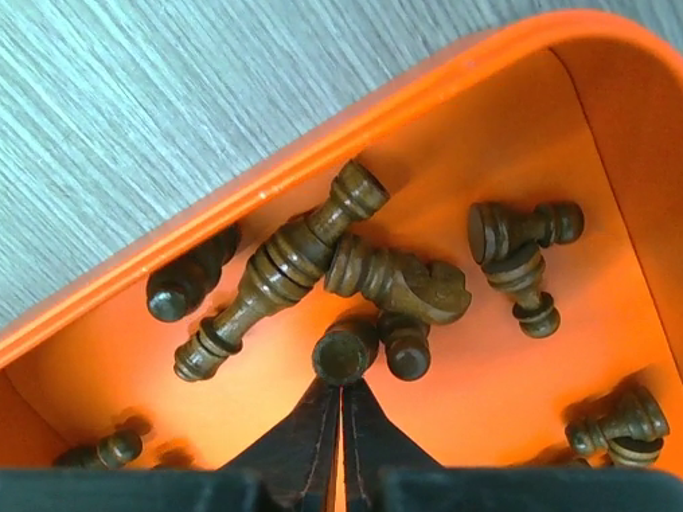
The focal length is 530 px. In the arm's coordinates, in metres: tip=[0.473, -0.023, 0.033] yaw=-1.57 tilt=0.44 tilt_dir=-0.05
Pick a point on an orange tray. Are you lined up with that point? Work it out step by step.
Orange tray: at (569, 104)
Going straight down, the gripper lands at: (338, 361)
Error right in the picture ≈ 0.055 m
Error up in the picture ≈ 0.073 m
Picture right, in the arm's axes = (cos(yaw), sin(yaw)) = (cos(-1.57), sin(-1.57)) = (0.001, -1.000)
Picture up, in the arm's axes = (-sin(yaw), cos(yaw)) = (1.000, 0.001)
Move = error right · picture right + error up · picture up = 0.055 · (0.001, -1.000) + 0.073 · (1.000, 0.001) = (0.073, -0.055) m
Target = tip + move = (0.473, -0.023) + (0.073, -0.055) = (0.546, -0.078) m
Distance to move = √(0.073² + (-0.055)²) = 0.091 m
Lined up (within 0.02 m)? 0.091 ≥ 0.02, so no
